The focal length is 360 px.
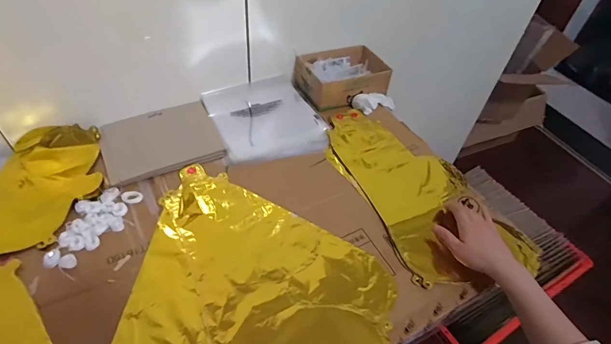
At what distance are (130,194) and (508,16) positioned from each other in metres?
1.26

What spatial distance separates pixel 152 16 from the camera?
2.092ft

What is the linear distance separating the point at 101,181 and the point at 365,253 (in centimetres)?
44.7

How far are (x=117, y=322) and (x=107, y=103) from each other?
0.40 m

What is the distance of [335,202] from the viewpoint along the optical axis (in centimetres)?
65.5

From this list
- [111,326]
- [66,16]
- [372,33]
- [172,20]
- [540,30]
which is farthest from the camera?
[540,30]

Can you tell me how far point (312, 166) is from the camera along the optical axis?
2.274ft

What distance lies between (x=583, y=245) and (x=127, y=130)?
2692 mm

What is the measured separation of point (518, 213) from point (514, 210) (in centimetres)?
1.3

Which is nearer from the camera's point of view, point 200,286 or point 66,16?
point 200,286

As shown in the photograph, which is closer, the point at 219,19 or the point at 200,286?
the point at 200,286

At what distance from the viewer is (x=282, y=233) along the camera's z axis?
0.57 m

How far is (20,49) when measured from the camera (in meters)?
0.56

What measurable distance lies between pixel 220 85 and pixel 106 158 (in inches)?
10.82

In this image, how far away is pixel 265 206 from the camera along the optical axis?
60.7cm

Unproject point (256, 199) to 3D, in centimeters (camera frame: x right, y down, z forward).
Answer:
(-8.3, 4.7, 61.5)

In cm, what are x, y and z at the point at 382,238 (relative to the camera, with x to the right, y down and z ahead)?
(12.7, 11.0, 59.3)

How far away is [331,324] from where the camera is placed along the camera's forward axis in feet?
1.62

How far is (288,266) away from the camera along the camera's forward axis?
0.54m

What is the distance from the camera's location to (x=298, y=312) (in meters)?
0.50

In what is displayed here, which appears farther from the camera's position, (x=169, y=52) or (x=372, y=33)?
(x=372, y=33)

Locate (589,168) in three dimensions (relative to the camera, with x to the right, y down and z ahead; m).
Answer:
(1.822, -0.020, 2.311)

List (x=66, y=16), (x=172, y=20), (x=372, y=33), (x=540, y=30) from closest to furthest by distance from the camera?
(x=66, y=16) → (x=172, y=20) → (x=372, y=33) → (x=540, y=30)
